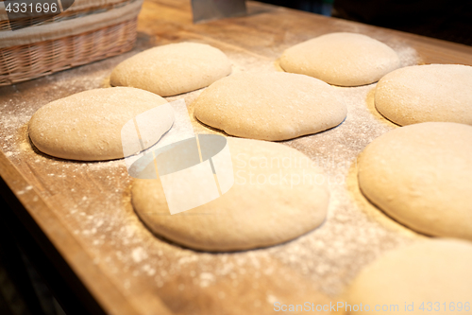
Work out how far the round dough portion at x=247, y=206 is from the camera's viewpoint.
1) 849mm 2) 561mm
2
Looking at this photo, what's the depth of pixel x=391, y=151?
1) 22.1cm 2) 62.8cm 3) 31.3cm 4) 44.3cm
2
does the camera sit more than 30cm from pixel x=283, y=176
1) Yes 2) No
1
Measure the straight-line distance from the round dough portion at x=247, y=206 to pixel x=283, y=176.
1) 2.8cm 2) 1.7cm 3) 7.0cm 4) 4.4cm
3
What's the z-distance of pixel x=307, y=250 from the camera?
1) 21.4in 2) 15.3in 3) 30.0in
1
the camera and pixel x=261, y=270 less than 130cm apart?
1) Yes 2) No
1
